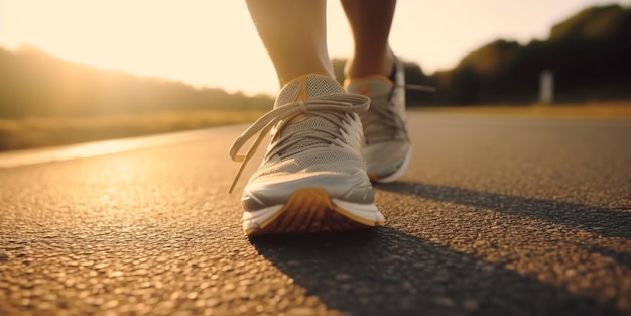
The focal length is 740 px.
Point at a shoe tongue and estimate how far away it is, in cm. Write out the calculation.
Location: (304, 120)
Edges: (299, 151), (313, 75)
Size in pixels = sqrt((313 - 299)^2 + (151 - 75)^2) = 77 px
Real size ≈ 7.0 cm
Distance = focal length * real size / size in pixels = 740 * 7.0 / 77 = 67.3 cm
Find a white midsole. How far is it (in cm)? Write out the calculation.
Location: (346, 206)
Edges: (243, 217), (378, 210)
Size in pixels = sqrt((378 - 243)^2 + (217 - 210)^2) = 135 px
Real size ≈ 10.4 cm
Distance = focal length * real size / size in pixels = 740 * 10.4 / 135 = 57.0 cm
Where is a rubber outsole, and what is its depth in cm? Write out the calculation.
Location: (310, 216)
Edges: (244, 224), (380, 213)
Size in pixels = sqrt((380 - 244)^2 + (224 - 213)^2) = 136 px
Real size ≈ 10.2 cm
Distance = focal length * real size / size in pixels = 740 * 10.2 / 136 = 55.5 cm
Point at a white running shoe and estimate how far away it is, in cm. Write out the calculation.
Location: (308, 164)
Edges: (298, 232), (321, 75)
Size in pixels = sqrt((321 - 298)^2 + (232 - 75)^2) = 159 px
Real size ≈ 13.0 cm
Distance = focal length * real size / size in pixels = 740 * 13.0 / 159 = 60.5 cm
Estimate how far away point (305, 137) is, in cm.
63.3
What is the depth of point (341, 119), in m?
0.657
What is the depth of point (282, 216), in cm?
55.1
